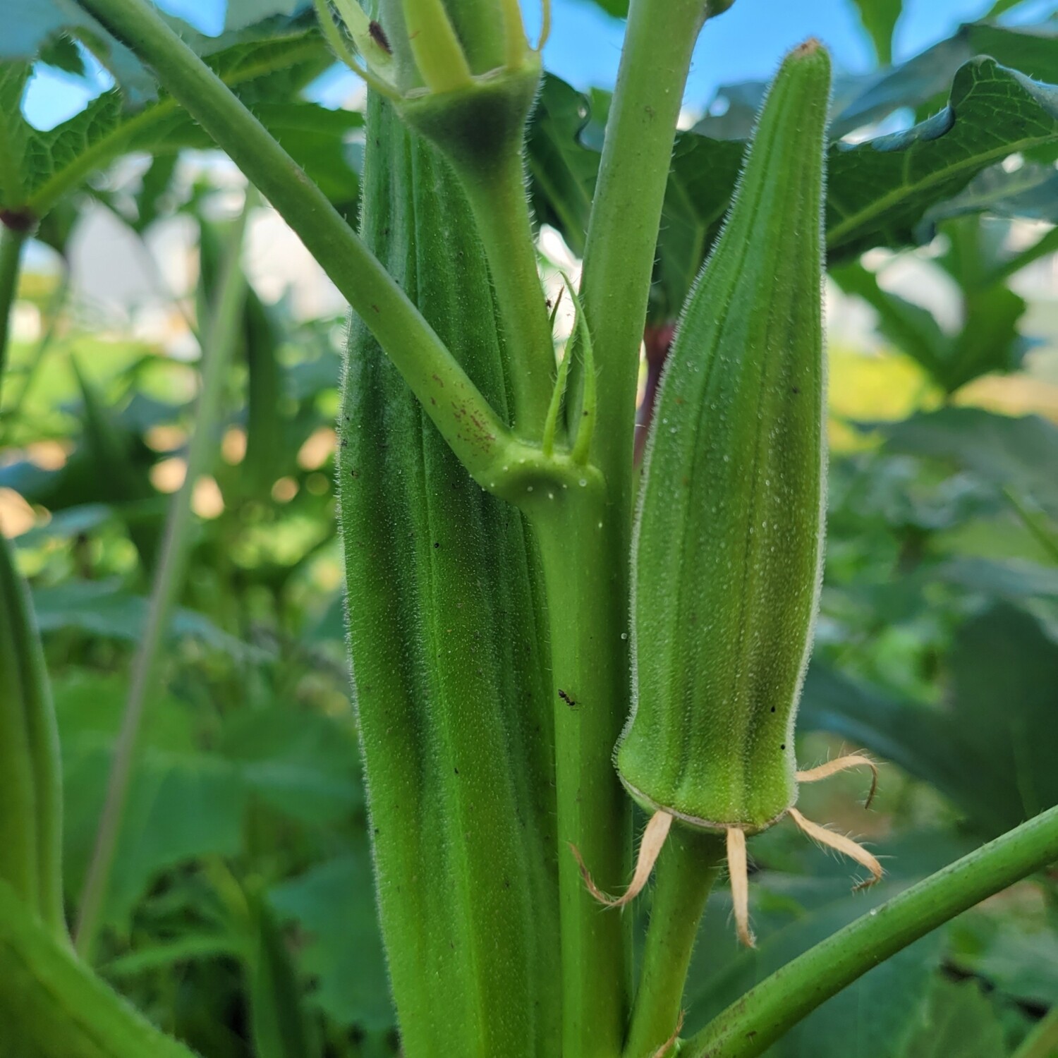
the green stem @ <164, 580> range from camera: 415 mm
